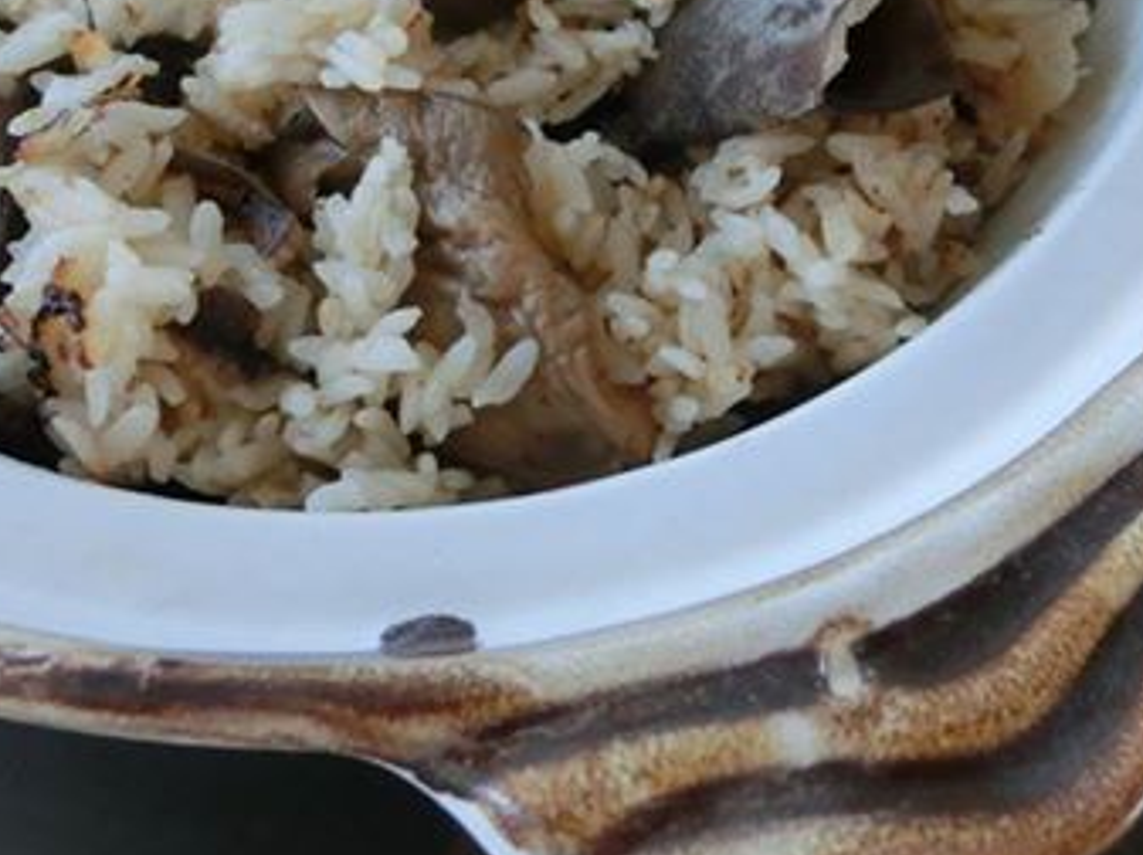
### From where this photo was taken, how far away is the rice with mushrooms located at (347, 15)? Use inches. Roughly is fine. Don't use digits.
thirteen inches

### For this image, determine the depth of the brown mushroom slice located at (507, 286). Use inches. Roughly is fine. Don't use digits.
thirteen inches

